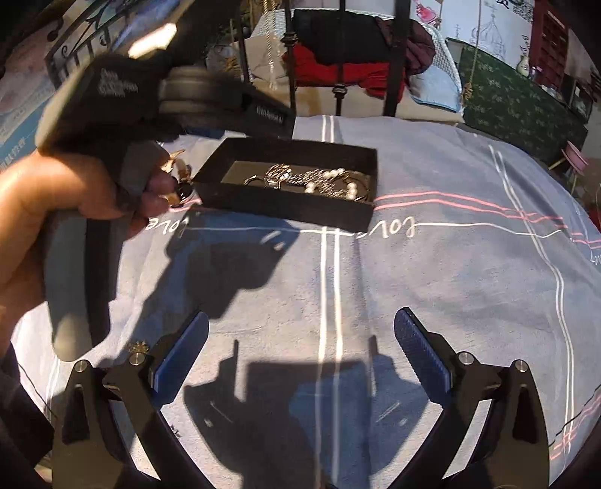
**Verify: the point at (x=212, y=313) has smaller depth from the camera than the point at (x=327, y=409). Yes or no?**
No

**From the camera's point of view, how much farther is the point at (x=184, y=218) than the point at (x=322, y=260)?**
1.7 inches

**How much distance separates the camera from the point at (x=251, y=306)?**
7.4 inches

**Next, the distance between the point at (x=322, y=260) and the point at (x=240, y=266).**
3.0 inches

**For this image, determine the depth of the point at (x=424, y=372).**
3.0 inches

